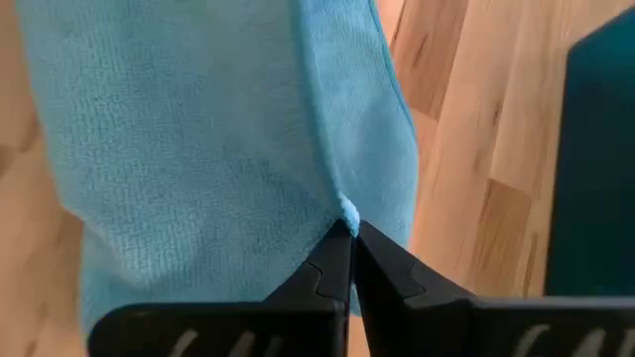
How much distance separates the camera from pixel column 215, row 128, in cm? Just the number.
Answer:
14.4
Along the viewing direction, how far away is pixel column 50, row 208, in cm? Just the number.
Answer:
12.8
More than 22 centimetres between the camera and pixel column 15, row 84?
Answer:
No.
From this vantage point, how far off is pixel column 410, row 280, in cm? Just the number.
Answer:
6.5
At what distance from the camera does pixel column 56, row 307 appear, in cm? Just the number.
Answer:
12.5
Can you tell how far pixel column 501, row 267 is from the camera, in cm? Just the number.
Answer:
20.1
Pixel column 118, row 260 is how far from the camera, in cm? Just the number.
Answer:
12.5
